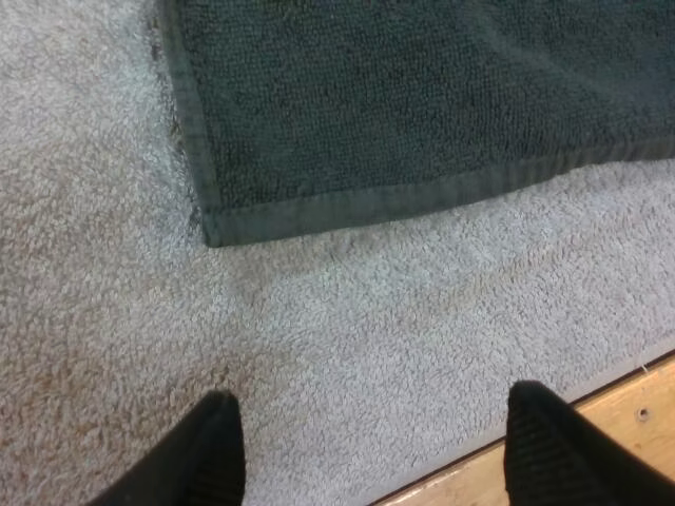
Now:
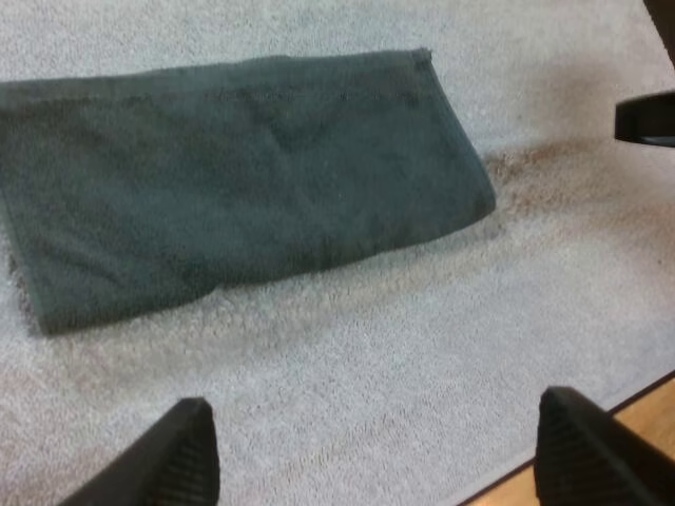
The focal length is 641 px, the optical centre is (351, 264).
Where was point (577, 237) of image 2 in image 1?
out of view
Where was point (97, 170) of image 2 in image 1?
out of view
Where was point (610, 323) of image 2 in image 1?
out of view
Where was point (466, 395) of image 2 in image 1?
out of view
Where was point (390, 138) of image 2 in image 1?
out of view
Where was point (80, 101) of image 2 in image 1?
out of view
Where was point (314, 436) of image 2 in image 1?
[548, 225]
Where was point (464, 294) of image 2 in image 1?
out of view
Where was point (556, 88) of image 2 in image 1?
out of view
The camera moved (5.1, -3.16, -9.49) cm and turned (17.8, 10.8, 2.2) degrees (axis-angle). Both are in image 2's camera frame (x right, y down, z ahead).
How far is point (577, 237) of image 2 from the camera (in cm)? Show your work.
Same point in image 1: out of view, so can't triangulate
Depth ≈ 50.9 cm
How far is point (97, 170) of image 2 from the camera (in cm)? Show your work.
Same point in image 1: out of view, so can't triangulate
Depth ≈ 34.4 cm
